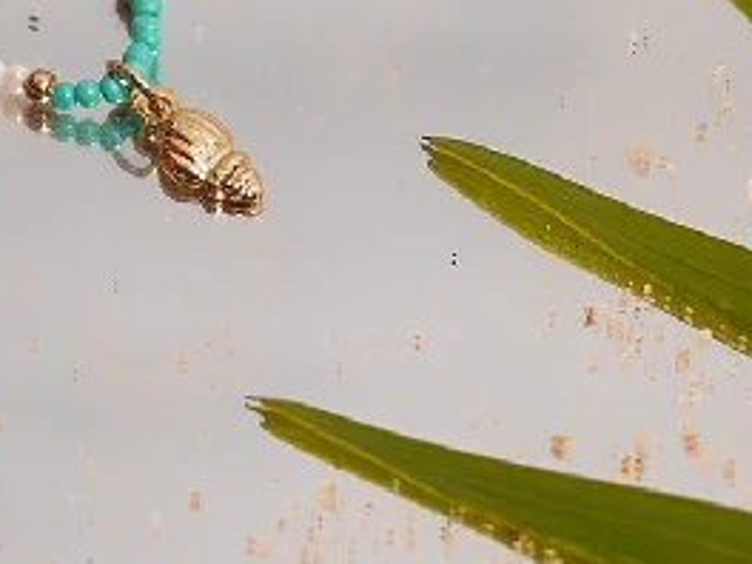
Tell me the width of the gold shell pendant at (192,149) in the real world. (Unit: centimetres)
It measures about 0.6 cm.

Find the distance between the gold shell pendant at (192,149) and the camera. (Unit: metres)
Looks like 0.263 m.

